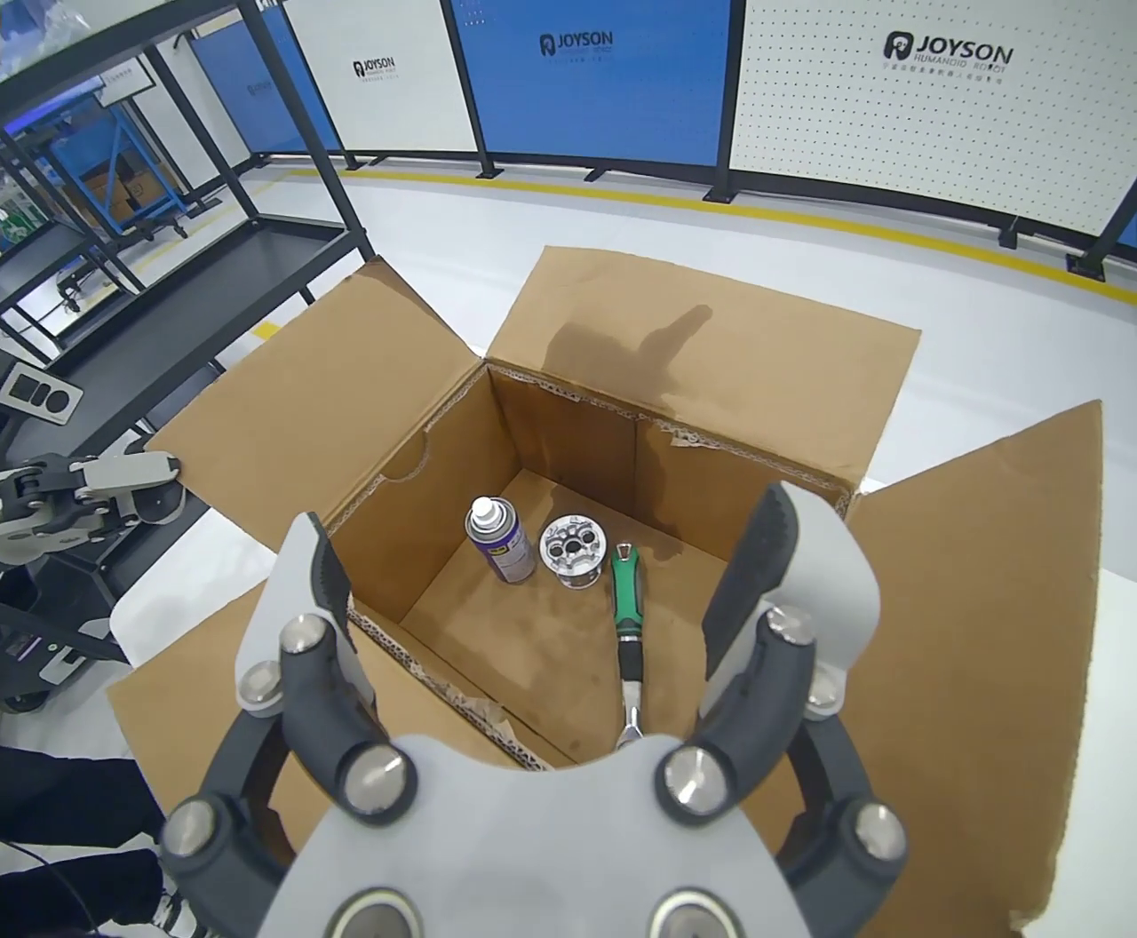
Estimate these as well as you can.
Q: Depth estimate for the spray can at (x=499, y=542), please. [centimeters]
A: Somewhere near 34.6 cm.
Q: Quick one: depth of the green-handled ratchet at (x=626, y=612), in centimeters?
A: About 36.1 cm from the camera.
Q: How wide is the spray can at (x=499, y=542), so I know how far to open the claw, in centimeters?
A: It measures about 4.0 cm.
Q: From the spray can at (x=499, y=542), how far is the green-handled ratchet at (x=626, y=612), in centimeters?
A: I'd say 12.3 cm.
